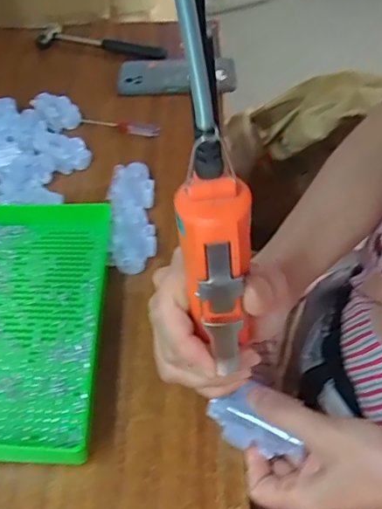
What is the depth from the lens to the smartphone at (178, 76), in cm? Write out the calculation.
Opposite edges: (117, 79), (236, 75)
Physical size parallel to the image plane ≈ 16.9 cm
Size in pixels = √((236 − 117)² + (79 − 75)²) = 119 px
Focal length ≈ 500 px
Depth = focal length × physical size ÷ size in pixels = 500 × 16.9 ÷ 119 = 71.0 cm
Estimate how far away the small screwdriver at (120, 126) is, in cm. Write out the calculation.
Opposite edges: (81, 123), (159, 130)
Physical size parallel to the image plane ≈ 10.1 cm
Size in pixels = √((159 − 81)² + (130 − 123)²) = 78 px
Depth = focal length × physical size ÷ size in pixels = 500 × 10.1 ÷ 78 = 64.7 cm
